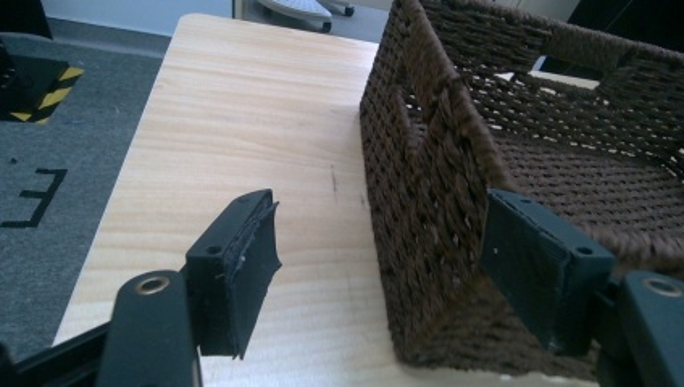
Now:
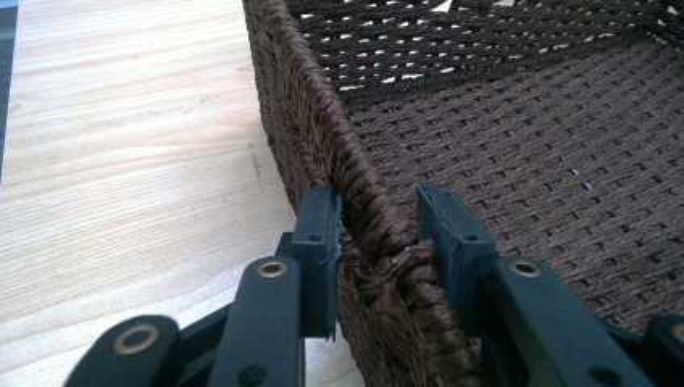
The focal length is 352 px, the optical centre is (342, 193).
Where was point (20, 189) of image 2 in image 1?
[148, 142]
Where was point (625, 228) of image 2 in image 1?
hidden
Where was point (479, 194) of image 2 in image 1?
hidden
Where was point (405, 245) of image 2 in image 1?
moved
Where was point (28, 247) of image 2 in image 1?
[144, 184]
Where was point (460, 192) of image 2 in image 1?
hidden
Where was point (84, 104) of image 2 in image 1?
[209, 99]
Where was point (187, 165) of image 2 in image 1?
[280, 165]
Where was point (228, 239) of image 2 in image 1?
[302, 228]
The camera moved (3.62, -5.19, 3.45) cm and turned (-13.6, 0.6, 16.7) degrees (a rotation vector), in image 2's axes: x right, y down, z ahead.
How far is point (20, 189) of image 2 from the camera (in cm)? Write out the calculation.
Same point in image 1: (148, 142)
Lens distortion: small
Corrected for the turn = (148, 142) rotated by (13.6, -0.6, -16.7) degrees = (115, 116)
Disparity in x = 115 − 20 = 95 px
Pixels from centre = 115 − 342 = -227 px
Depth = (focal length × move right − pixels from centre × move ahead) ÷ disparity = (352 × 3.62 − (-227) × 3.45) ÷ 95 = (1274.24 − (-783.15)) ÷ 95 = 2057.39 ÷ 95 = 21.7 cm
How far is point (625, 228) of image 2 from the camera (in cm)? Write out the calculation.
Same point in image 1: hidden, so can't triangulate
Depth by eye ≈ 20.5 cm
